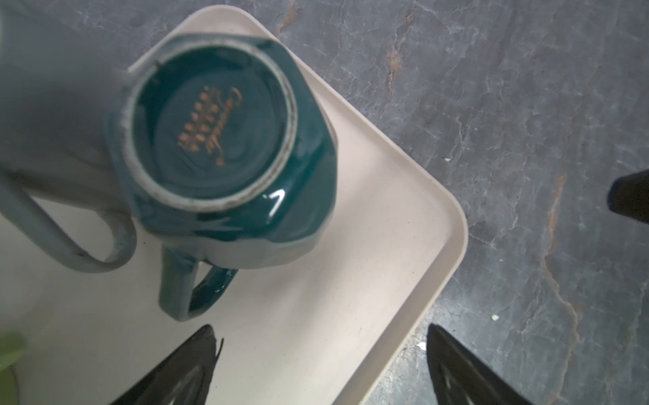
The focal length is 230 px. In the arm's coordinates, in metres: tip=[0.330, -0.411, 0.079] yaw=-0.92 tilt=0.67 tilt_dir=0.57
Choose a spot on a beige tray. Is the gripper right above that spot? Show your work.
Beige tray: pixel (314, 321)
Where the gripper would land: (316, 300)
Gap right in the image ≈ -0.002 m
Gap up in the image ≈ -0.014 m
Image right, in the arm's axes = (cos(yaw), sin(yaw)) = (cos(-0.92), sin(-0.92)) = (0.606, -0.796)
Image up, in the arm's axes = (-sin(yaw), cos(yaw)) = (0.796, 0.606)
Move = gap right * image right + gap up * image up = -0.002 * (0.606, -0.796) + (-0.014) * (0.796, 0.606) = (-0.012, -0.007) m
Goal = tip + move = (0.330, -0.411) + (-0.012, -0.007) = (0.318, -0.418) m
Length of the move = sqrt((-0.012)^2 + (-0.007)^2) = 0.014 m
Lined up (within 0.02 m)? 0.014 < 0.02, so yes
